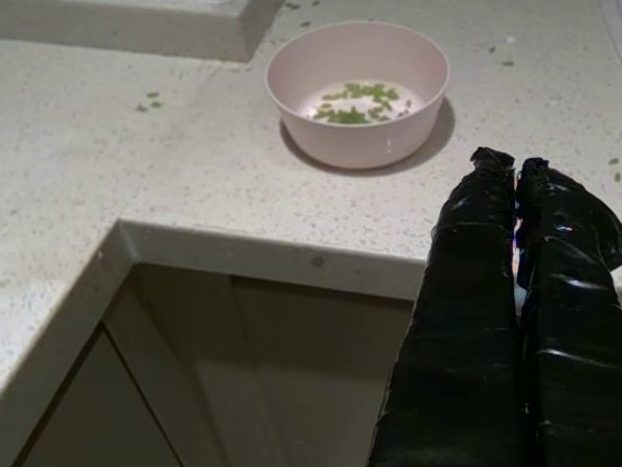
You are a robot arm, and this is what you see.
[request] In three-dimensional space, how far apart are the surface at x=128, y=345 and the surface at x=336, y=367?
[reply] 15.5cm
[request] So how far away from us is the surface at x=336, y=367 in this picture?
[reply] 56.7cm
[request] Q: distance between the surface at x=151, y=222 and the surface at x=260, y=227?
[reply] 6.7cm
